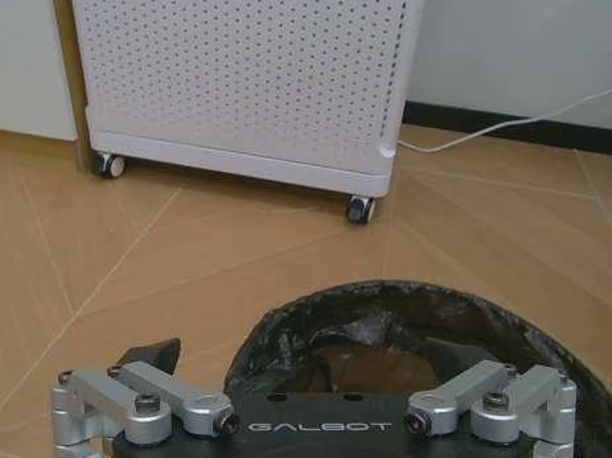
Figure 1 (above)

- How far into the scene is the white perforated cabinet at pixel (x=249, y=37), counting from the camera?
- 791mm
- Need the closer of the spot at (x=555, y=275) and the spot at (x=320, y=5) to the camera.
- the spot at (x=320, y=5)
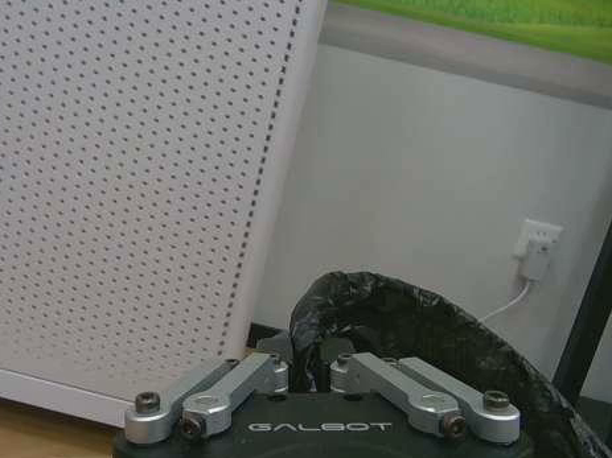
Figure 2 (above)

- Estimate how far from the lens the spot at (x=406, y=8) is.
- 1059mm
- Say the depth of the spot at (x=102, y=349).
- 689mm
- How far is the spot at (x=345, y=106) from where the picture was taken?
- 1097mm
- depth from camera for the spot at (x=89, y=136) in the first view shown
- 963mm
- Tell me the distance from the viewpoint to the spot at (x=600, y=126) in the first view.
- 1226mm
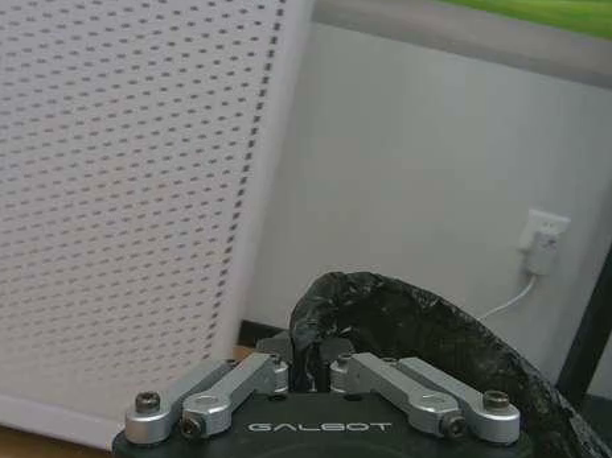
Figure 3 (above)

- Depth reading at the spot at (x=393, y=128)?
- 1037mm
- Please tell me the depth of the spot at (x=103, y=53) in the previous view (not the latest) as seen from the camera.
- 617mm
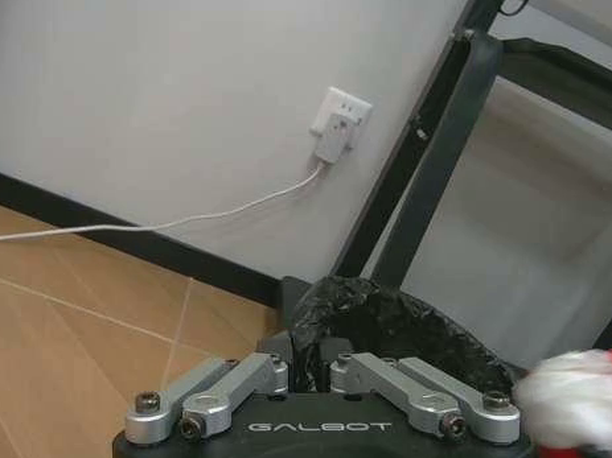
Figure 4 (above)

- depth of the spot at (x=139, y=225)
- 965mm
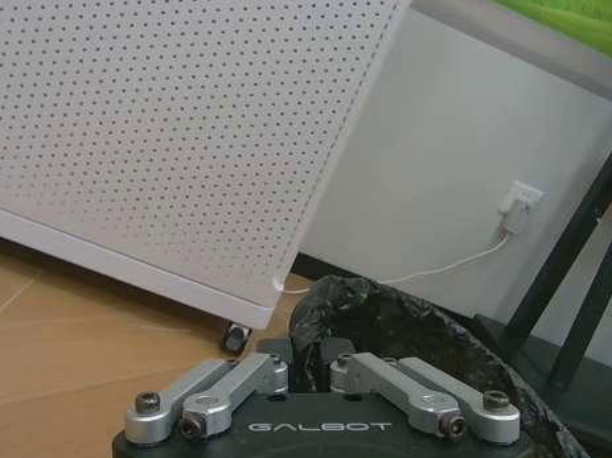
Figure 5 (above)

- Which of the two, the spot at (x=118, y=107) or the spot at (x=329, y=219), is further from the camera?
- the spot at (x=329, y=219)
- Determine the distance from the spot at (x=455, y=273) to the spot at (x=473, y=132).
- 366mm
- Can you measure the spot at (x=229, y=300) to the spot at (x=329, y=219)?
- 533mm
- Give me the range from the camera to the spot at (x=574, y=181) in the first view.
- 1133mm
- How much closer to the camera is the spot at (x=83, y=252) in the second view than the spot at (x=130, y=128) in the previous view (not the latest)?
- 243mm
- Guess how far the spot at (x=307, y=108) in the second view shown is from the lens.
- 1086mm
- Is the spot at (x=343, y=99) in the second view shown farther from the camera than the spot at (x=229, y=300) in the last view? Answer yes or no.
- yes
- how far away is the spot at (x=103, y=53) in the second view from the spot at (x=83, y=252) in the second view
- 253mm
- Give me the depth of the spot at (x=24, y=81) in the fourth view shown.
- 865mm
